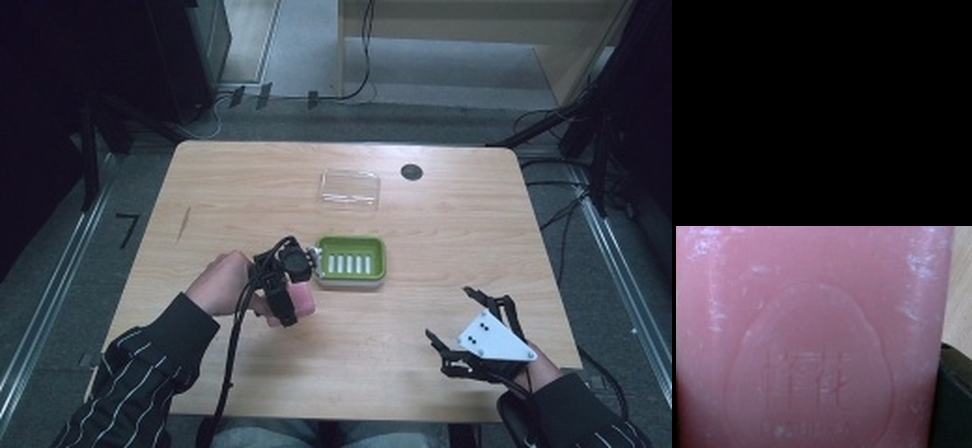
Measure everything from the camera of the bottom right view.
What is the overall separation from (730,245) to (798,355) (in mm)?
21

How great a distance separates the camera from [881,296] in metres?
0.069

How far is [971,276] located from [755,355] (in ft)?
0.429

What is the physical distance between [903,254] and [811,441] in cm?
3.5

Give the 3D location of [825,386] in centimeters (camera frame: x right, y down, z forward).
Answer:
(0.0, 0.9, 6.9)

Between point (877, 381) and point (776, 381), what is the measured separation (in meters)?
0.018

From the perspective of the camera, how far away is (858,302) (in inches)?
2.67

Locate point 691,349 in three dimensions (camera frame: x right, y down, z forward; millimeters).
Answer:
(-23, 2, 66)

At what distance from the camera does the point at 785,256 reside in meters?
0.064

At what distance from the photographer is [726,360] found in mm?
66

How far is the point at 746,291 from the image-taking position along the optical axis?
0.064 metres

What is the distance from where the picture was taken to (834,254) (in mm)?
65

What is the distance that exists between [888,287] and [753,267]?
22 millimetres

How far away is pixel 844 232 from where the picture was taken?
6.5 cm

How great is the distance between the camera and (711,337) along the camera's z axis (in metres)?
0.065

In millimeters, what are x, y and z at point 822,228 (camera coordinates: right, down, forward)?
(-1, -17, 64)

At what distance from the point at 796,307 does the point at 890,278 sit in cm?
1.6

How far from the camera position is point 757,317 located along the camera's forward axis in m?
0.065
